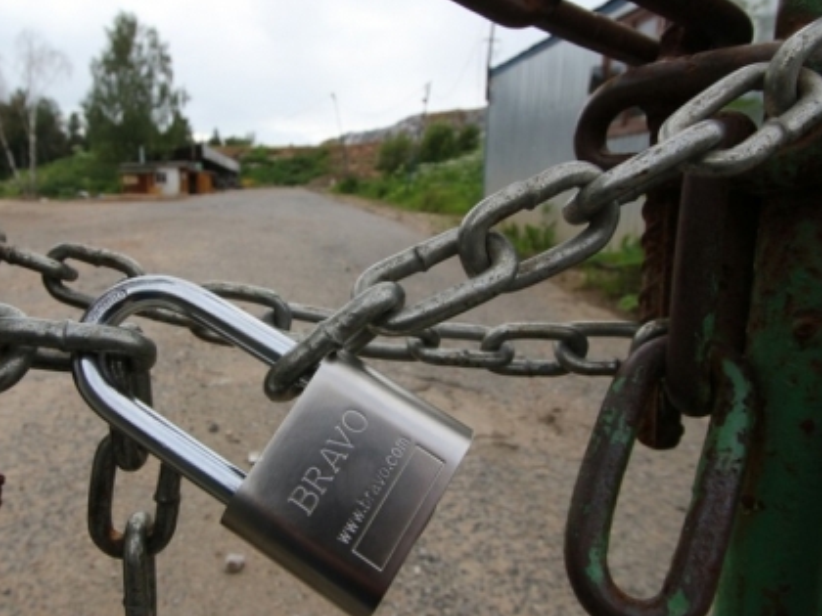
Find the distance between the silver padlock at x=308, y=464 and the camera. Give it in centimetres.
24.4 centimeters.
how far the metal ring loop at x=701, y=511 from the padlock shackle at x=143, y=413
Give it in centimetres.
17.2 centimeters.
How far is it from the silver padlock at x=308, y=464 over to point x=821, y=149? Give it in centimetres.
18.0 centimeters.
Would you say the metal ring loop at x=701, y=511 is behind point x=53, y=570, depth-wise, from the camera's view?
No.
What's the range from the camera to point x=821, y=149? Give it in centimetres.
24.3 centimeters.
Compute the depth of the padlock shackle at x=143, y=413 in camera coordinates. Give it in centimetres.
24.5 centimeters.
